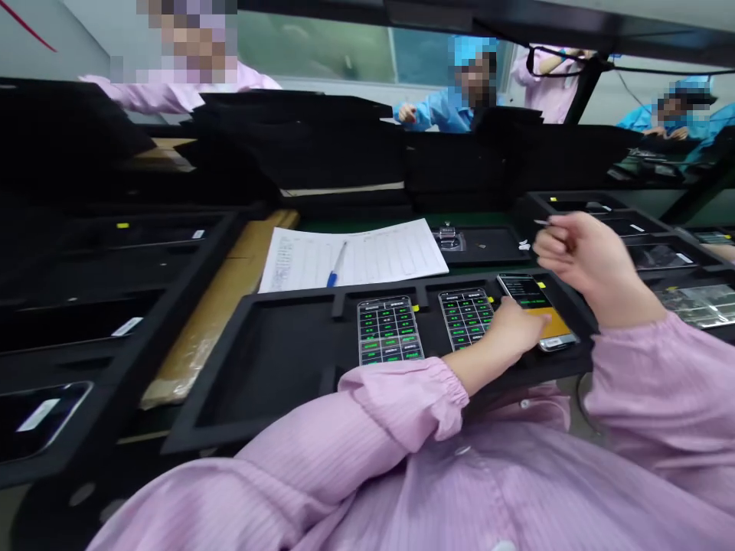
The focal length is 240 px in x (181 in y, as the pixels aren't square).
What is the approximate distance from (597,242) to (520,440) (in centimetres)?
28.8

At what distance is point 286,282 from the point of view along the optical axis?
488mm

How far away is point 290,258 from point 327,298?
159 mm

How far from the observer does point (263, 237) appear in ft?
1.92

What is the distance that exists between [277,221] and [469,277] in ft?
1.44

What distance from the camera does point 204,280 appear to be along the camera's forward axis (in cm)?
48.4

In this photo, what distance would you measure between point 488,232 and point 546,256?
333 mm

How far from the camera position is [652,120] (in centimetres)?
85.8

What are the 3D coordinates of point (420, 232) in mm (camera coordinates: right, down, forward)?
(103, -116, 497)

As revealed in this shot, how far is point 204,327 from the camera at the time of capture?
1.395 ft

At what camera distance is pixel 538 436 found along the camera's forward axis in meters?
0.22

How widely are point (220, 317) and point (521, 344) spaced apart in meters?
0.39

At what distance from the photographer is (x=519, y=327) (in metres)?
0.20

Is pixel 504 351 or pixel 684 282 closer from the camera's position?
pixel 504 351

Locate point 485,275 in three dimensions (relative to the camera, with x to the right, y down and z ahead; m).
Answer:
(0.188, 0.001, 0.370)

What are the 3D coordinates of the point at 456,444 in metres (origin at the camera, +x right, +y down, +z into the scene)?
(0.095, 0.256, 0.262)

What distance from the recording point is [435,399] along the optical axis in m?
0.18

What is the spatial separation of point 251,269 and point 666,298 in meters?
0.64

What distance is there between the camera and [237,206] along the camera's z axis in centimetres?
59.7

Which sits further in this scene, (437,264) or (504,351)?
(437,264)
